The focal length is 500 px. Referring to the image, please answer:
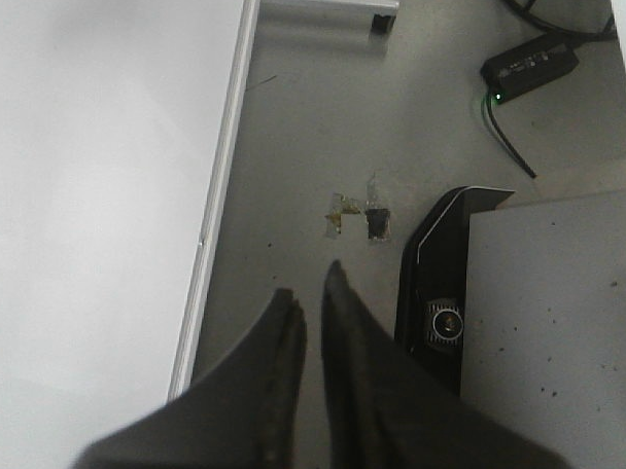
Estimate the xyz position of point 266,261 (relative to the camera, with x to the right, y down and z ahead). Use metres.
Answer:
(-0.096, 0.056, 1.039)

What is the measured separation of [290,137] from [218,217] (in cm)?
71.9

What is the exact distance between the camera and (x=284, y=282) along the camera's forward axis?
3.390ft

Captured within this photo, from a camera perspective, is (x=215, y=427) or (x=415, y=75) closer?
(x=215, y=427)

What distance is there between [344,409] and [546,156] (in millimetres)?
1106

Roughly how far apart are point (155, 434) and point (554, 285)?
62.7cm

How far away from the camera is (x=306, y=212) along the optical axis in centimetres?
105.9

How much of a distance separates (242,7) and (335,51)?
746 mm

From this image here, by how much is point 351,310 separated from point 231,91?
346mm

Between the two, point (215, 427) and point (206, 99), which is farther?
point (206, 99)

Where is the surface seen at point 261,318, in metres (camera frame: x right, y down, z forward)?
(-0.011, 0.017, 0.107)

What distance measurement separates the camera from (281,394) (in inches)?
3.11

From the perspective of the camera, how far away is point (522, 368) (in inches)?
25.28

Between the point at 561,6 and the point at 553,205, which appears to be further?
the point at 561,6

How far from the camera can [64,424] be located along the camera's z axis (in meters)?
0.307

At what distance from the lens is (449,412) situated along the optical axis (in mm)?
73

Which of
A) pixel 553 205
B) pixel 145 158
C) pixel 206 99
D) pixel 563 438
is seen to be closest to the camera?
pixel 145 158

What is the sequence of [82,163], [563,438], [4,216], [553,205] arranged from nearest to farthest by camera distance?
[4,216] → [82,163] → [563,438] → [553,205]

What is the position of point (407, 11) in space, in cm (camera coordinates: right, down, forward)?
(21.7, -51.2, 114.2)

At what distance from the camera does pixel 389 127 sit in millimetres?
1092

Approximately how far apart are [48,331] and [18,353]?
1.9 centimetres

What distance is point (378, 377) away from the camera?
82mm

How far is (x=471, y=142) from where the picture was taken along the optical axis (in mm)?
1079
